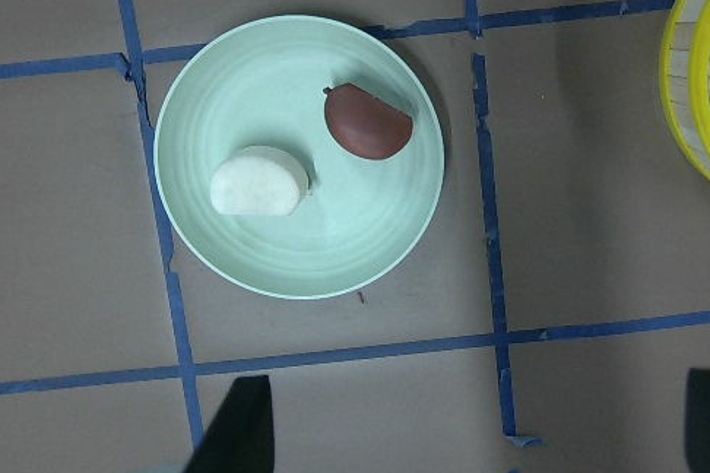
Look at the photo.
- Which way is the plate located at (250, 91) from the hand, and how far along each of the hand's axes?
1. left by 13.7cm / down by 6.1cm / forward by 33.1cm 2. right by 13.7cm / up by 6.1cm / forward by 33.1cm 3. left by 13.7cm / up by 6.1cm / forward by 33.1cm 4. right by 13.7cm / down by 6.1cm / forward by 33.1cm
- 3
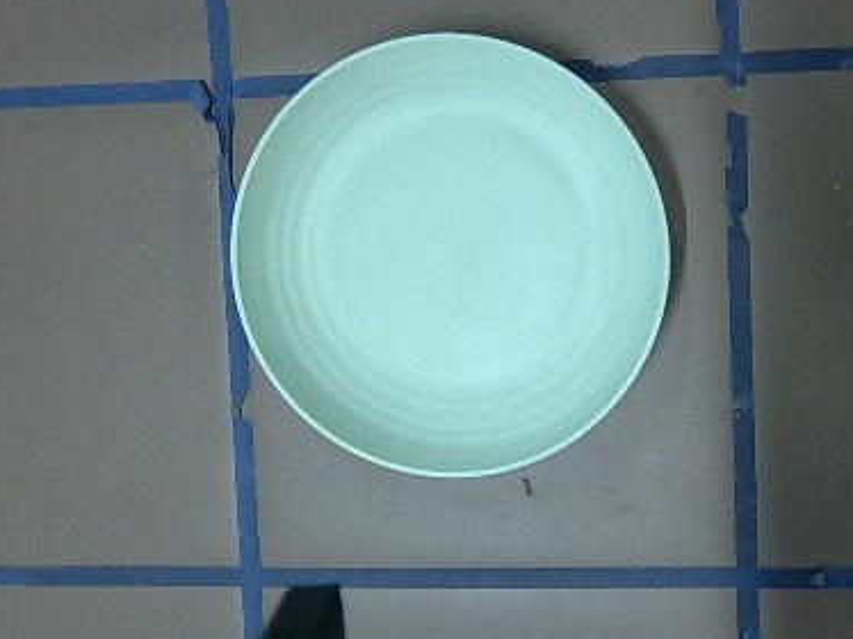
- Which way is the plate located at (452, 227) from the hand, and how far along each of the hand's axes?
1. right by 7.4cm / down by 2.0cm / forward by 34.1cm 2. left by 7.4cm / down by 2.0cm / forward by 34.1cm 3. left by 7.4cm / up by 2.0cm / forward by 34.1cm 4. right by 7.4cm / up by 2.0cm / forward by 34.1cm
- 3
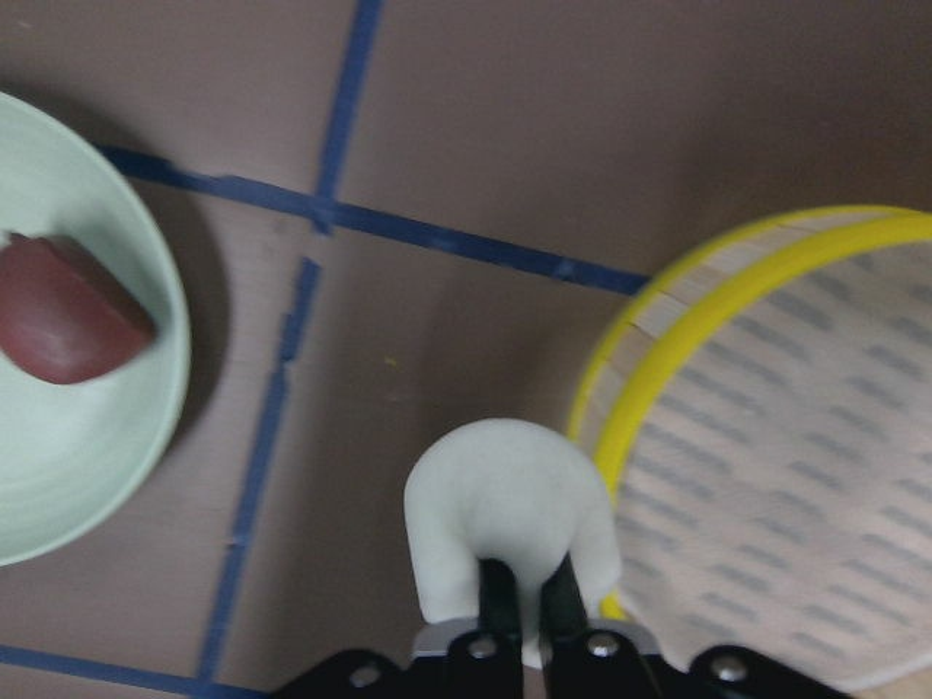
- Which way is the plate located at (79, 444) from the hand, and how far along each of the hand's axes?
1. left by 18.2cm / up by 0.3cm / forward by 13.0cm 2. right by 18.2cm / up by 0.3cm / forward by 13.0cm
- 1
